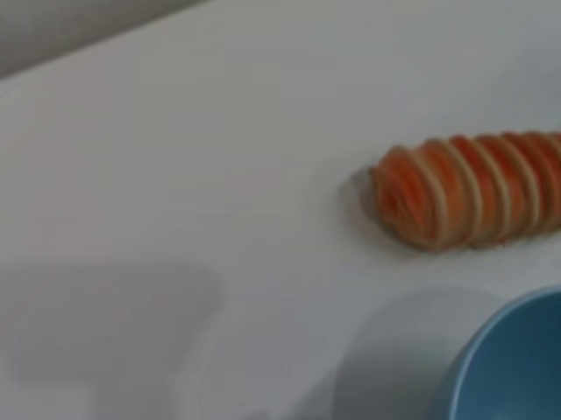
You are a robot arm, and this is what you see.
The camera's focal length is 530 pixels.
1. What's the depth to the surface at [54, 276]?
Options: 14.1cm | 25.3cm | 7.8cm
25.3cm
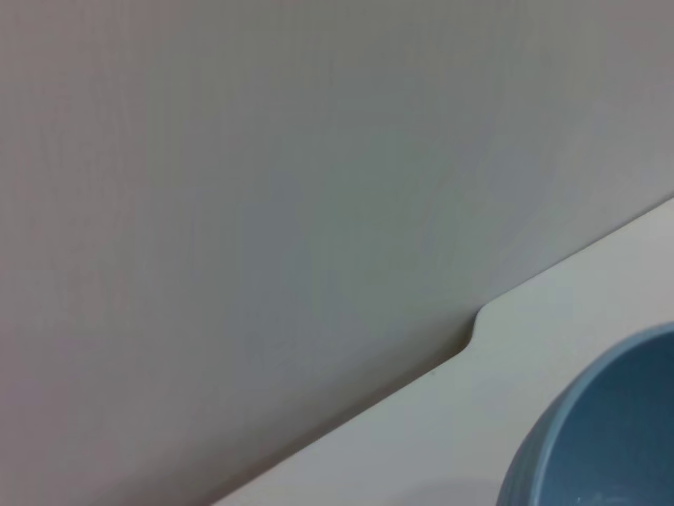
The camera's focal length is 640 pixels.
2. What's the depth to the surface at [256, 196]?
Options: 43.1cm | 27.7cm | 17.8cm
27.7cm
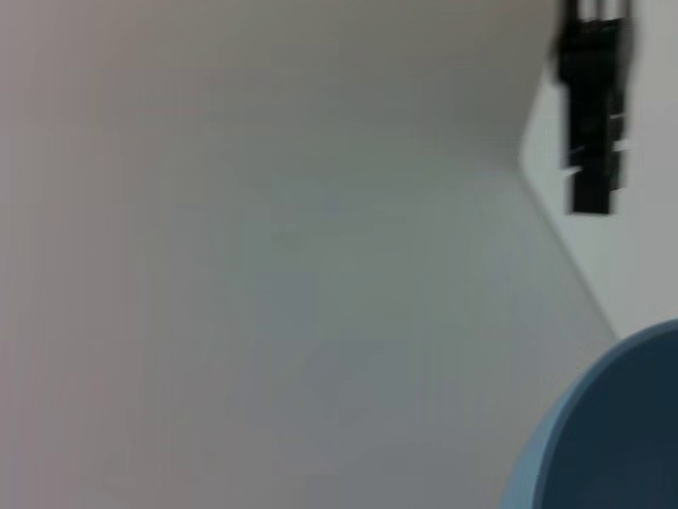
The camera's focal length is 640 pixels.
3. What's the depth to the surface at [489, 169]?
Options: 141.7cm | 68.5cm
68.5cm
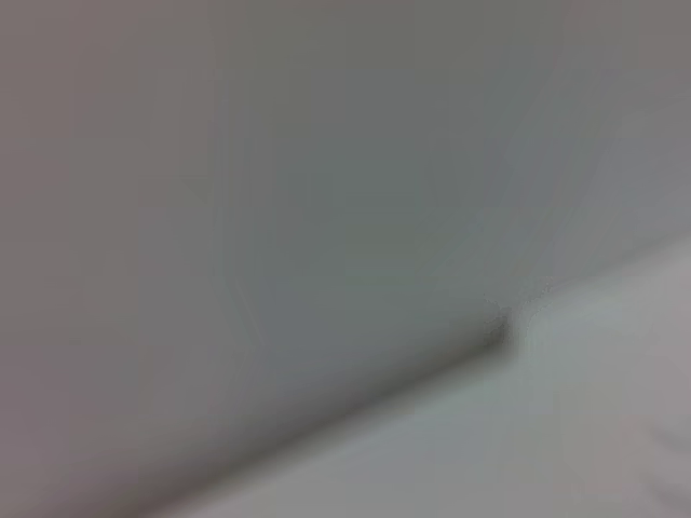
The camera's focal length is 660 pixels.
4. What's the depth to the surface at [215, 101]?
Options: 26.6cm | 49.6cm
26.6cm
